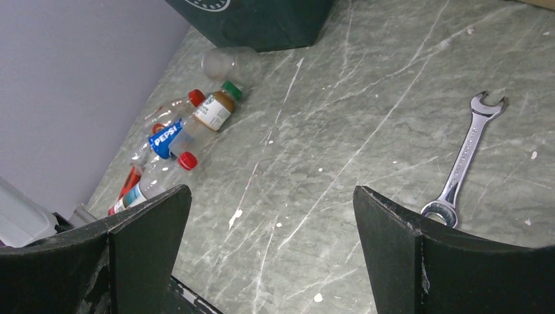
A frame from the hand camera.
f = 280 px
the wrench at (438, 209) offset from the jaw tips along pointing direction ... 6.4 cm
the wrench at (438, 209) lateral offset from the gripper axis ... right by 16.6 cm
